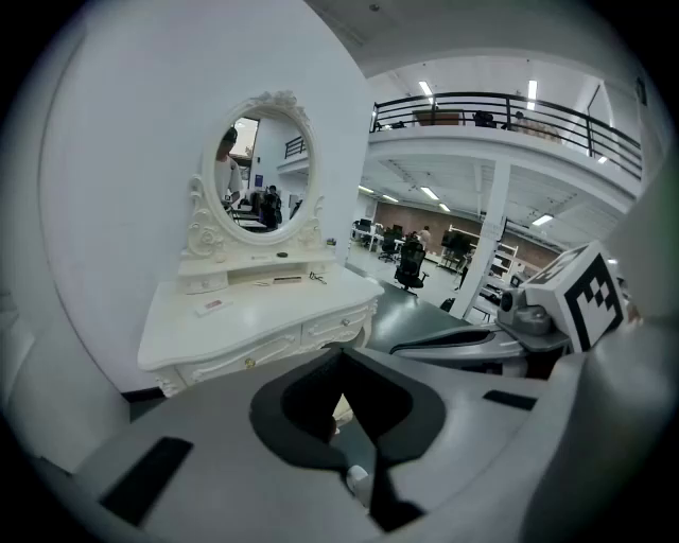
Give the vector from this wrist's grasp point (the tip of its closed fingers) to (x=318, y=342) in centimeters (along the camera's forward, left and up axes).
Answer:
(51.9, 9.6, -24.5)

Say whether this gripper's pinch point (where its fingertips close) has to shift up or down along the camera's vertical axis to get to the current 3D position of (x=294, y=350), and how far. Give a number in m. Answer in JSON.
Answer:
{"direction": "down", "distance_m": 0.247}

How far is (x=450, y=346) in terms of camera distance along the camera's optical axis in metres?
0.10

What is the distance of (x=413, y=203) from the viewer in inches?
188.42

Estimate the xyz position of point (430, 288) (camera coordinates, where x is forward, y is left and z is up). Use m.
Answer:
(3.470, -2.124, -0.440)

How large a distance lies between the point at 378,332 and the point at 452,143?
3.03m

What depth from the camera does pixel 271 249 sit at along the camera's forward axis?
75.2 cm

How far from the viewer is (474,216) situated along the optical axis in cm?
434.4

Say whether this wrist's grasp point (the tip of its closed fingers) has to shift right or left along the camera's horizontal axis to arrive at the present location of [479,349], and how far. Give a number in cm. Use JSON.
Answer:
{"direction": "right", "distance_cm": 9.1}

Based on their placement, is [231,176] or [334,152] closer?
[231,176]

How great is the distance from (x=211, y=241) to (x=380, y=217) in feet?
16.61

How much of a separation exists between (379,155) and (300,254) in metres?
3.33

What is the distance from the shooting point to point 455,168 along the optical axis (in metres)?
2.67

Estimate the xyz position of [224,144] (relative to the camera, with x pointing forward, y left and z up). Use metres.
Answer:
(0.450, 0.456, 0.497)

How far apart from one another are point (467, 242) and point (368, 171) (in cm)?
391.9

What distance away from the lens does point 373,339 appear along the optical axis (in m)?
1.51

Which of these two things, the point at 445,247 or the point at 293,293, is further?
the point at 445,247

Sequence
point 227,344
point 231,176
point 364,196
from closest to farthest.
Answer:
point 227,344 < point 231,176 < point 364,196

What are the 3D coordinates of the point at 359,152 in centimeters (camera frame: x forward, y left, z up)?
(93.9, -12.9, 80.5)

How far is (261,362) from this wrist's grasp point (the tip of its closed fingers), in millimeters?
489

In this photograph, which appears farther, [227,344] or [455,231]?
[455,231]

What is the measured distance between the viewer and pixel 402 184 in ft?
13.78

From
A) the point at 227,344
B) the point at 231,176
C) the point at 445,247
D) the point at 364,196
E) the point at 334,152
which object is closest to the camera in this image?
the point at 227,344

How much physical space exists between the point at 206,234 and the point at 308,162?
0.62 m

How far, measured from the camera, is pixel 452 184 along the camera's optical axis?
3470mm

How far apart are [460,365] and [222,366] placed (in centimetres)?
50.6

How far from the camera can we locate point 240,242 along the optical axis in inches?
25.28
